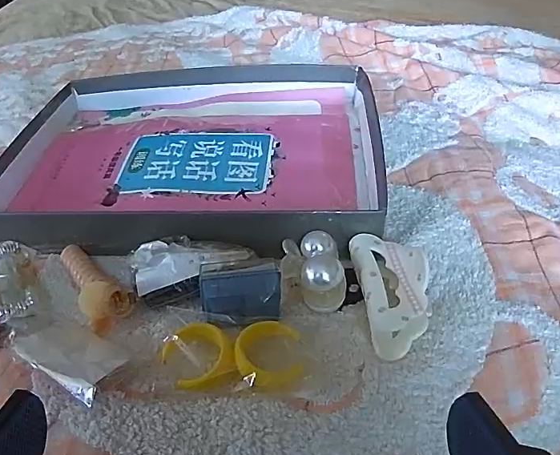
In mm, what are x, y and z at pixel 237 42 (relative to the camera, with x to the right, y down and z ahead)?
(-53, -244, 616)

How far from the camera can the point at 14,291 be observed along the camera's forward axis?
274mm

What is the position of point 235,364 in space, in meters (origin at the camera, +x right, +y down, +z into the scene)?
(-0.021, 0.066, 0.233)

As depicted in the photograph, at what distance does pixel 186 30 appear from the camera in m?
0.687

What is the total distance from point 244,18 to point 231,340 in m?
0.555

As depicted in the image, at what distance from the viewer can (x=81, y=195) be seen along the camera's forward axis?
0.373 meters

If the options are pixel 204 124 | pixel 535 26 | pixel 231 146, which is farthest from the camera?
pixel 535 26

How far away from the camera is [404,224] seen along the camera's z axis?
12.94 inches

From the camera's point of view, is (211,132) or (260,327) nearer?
(260,327)

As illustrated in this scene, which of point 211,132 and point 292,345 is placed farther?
point 211,132

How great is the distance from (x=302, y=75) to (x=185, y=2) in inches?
20.67

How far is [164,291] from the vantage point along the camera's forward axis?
28.1cm

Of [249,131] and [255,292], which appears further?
[249,131]

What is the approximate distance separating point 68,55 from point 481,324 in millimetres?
669

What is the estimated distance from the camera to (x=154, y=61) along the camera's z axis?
23.38 inches

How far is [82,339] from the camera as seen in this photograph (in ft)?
0.840

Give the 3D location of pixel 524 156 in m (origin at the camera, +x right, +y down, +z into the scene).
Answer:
(0.214, -0.064, 0.390)

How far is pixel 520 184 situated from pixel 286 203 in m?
0.186

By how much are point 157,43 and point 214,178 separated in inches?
14.44

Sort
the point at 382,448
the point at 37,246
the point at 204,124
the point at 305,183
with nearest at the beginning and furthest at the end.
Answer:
the point at 382,448, the point at 37,246, the point at 305,183, the point at 204,124

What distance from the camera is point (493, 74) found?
501mm

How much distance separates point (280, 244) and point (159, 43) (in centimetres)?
46.5

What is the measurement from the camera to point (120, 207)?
0.357 meters
